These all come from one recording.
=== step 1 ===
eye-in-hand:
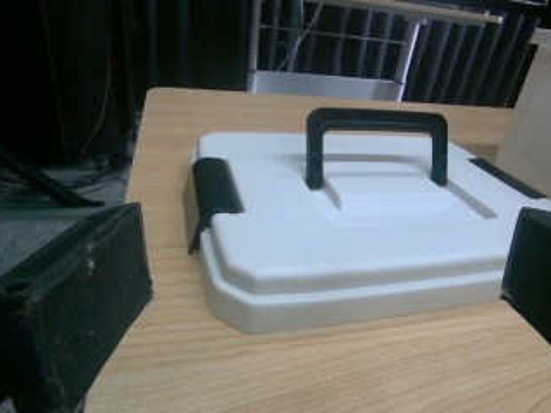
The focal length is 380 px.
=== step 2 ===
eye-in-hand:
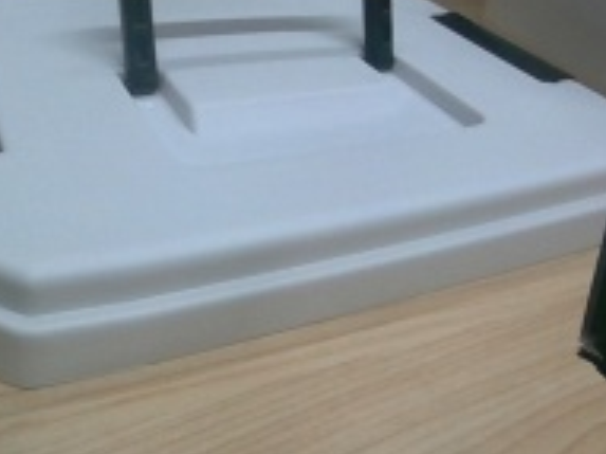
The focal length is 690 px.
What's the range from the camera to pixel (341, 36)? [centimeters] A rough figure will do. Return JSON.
{"answer_cm": 28}
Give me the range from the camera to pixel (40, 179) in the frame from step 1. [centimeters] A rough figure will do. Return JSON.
{"answer_cm": 130}
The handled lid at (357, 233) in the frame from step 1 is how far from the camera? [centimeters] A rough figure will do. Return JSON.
{"answer_cm": 19}
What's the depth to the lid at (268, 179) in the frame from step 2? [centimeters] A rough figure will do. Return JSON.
{"answer_cm": 19}
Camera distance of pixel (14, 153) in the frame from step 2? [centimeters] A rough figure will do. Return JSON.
{"answer_cm": 17}
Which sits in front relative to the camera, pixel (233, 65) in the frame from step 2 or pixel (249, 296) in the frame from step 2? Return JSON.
{"answer": "pixel (249, 296) in the frame from step 2"}
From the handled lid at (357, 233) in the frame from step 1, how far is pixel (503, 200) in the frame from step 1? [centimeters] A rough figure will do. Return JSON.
{"answer_cm": 12}
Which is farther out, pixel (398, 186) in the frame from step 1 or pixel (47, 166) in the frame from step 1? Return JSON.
{"answer": "pixel (47, 166) in the frame from step 1"}
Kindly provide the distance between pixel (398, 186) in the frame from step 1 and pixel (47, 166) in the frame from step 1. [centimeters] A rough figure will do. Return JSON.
{"answer_cm": 166}
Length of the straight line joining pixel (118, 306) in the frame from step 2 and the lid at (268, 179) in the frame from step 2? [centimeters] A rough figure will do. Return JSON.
{"answer_cm": 6}
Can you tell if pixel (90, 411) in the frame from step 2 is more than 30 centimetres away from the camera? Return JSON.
{"answer": false}
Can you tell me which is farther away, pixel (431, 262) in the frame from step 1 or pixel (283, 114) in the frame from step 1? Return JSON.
{"answer": "pixel (283, 114) in the frame from step 1"}
